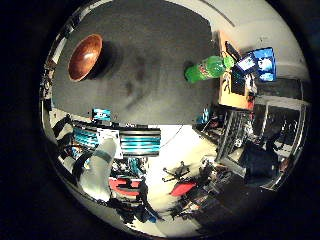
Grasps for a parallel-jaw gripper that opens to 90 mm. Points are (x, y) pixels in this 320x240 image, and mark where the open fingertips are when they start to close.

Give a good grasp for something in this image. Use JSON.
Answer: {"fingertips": [[218, 52], [224, 75]]}

